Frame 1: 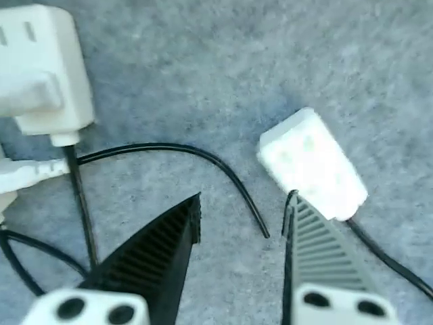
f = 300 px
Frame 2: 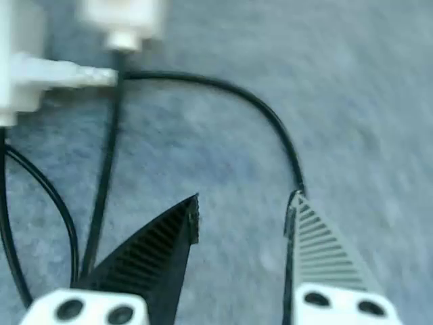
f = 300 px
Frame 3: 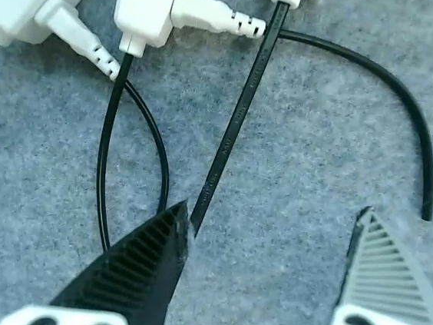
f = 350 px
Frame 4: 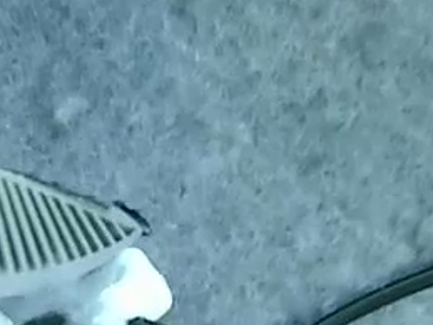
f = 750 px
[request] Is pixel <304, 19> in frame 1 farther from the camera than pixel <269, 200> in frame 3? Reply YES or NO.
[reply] NO.
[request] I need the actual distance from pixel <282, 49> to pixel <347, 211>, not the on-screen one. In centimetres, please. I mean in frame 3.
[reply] Roughly 8.1 cm.
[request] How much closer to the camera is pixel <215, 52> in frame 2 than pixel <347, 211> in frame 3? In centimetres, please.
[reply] 2.2 cm.
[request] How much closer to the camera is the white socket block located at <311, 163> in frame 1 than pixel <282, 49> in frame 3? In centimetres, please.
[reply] 2.3 cm.
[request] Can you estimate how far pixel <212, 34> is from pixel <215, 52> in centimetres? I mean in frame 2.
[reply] Roughly 0.8 cm.
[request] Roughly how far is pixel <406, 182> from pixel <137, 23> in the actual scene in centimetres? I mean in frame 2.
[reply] Roughly 14.1 cm.
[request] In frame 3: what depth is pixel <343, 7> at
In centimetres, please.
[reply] Roughly 15.4 cm.
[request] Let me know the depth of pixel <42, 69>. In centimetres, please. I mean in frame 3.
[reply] Roughly 16.1 cm.
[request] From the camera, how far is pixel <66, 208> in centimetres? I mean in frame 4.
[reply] Roughly 13.6 cm.
